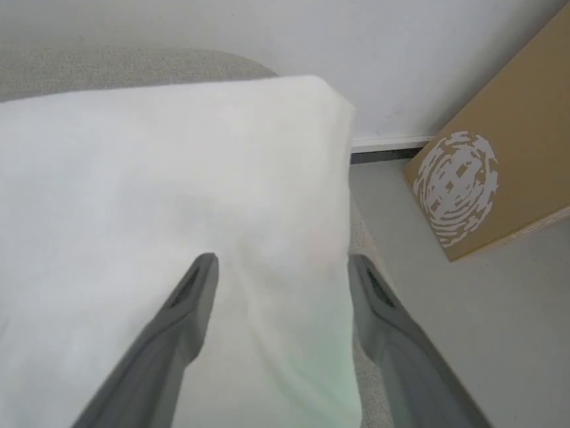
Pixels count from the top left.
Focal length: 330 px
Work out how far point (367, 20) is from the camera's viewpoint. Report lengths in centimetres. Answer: 42.4 centimetres
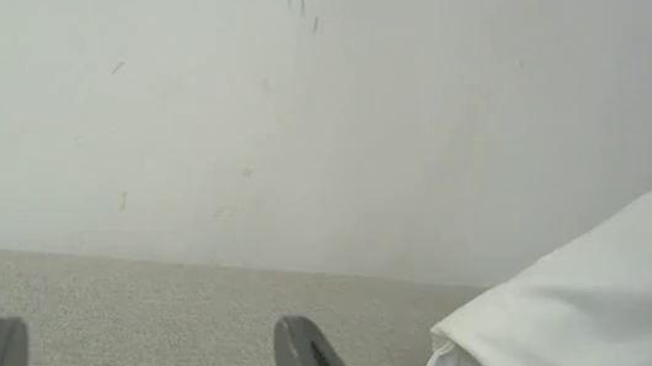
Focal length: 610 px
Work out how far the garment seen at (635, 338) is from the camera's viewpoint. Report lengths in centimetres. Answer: 34.9 centimetres
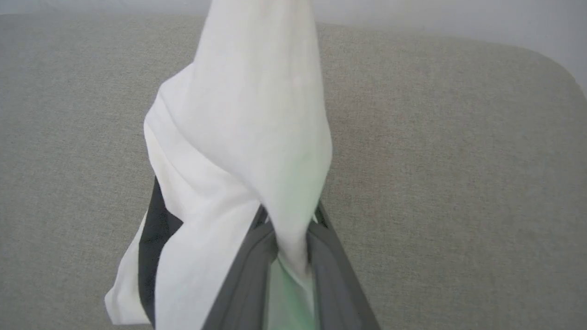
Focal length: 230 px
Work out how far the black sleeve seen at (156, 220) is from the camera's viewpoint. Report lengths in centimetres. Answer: 16.1 centimetres
